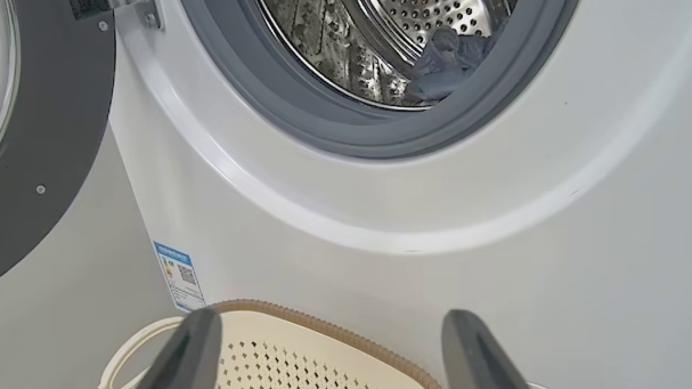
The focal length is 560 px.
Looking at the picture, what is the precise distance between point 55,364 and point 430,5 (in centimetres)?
64.5

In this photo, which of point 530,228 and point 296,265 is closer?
point 530,228

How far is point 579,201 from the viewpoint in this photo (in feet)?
1.15

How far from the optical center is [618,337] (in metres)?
0.38

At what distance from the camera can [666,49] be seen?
300 mm

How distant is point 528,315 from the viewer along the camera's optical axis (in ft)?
1.36

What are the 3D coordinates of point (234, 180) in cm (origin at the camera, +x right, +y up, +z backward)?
(-10.6, 1.3, -52.3)

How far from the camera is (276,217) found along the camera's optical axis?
20.14 inches

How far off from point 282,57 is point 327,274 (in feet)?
0.66

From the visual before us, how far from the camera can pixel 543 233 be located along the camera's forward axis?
0.37 metres

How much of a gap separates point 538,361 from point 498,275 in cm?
8.0

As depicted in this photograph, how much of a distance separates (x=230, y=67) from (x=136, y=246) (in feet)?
1.68

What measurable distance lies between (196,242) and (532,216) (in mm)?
375

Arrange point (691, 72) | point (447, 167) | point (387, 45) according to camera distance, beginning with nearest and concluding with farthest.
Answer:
1. point (691, 72)
2. point (447, 167)
3. point (387, 45)

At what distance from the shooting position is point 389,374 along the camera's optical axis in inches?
18.72

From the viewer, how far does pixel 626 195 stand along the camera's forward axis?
33.3 cm

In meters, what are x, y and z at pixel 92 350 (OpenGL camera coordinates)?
(-0.327, -0.202, -0.690)

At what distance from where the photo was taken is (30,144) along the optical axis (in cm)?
44.4

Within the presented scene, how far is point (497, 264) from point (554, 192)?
0.225 ft

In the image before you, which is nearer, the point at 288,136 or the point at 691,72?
the point at 691,72

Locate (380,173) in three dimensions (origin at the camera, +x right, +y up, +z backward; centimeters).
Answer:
(2.7, 1.6, -45.0)

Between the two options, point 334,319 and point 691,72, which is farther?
point 334,319

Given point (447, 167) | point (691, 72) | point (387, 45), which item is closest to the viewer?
point (691, 72)
